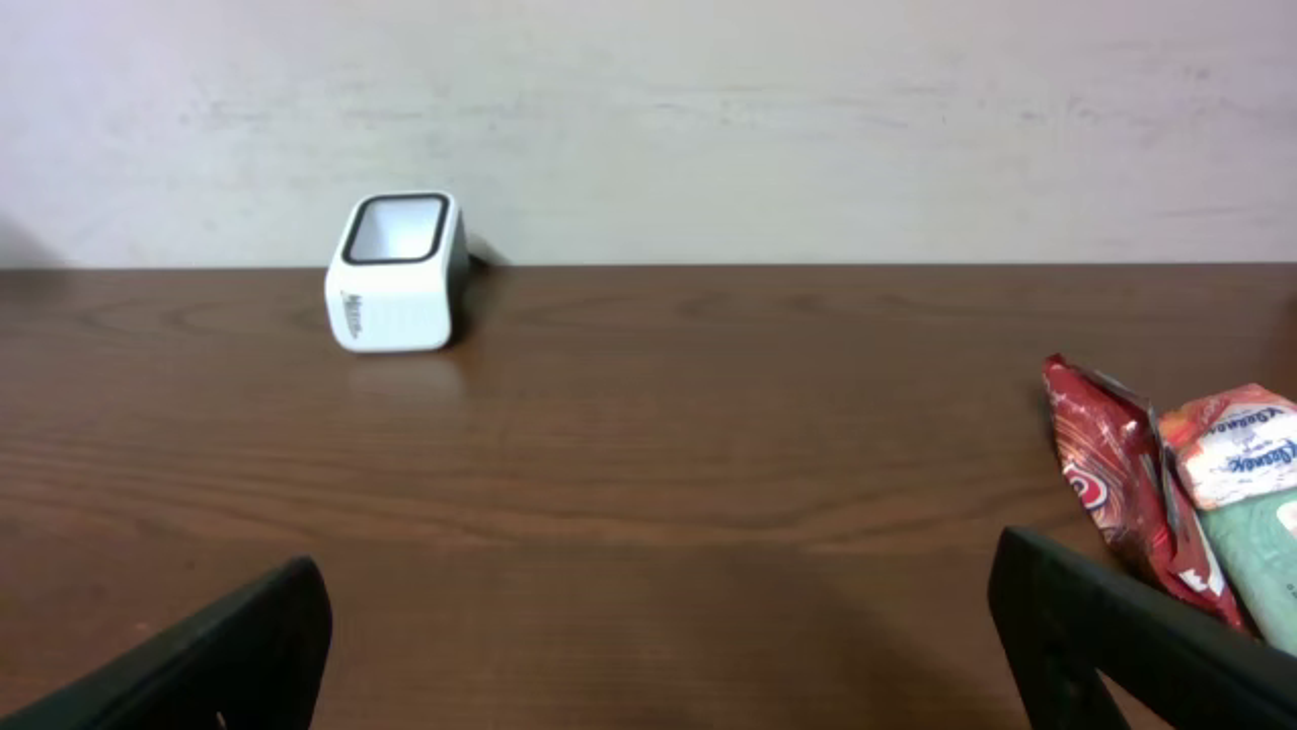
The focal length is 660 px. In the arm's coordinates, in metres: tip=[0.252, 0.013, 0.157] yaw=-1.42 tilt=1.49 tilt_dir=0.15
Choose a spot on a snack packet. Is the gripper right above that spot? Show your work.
Snack packet: pixel (1119, 473)
Going straight down, the gripper lands: below the picture
Error right in the picture ≈ 0.237 m
Error up in the picture ≈ 0.198 m
Picture right, in the arm's axes = (cos(yaw), sin(yaw)) = (cos(-1.42), sin(-1.42)) = (0.150, -0.989)
Picture up, in the arm's axes = (-sin(yaw), cos(yaw)) = (0.989, 0.150)
Move = error right * picture right + error up * picture up = 0.237 * (0.150, -0.989) + 0.198 * (0.989, 0.150) = (0.231, -0.205) m
Target = tip + move = (0.252, 0.013) + (0.231, -0.205) = (0.483, -0.192) m
Distance to move = sqrt(0.231^2 + (-0.205)^2) = 0.309 m
Lined up (within 0.02 m)? 0.309 >= 0.02, so no
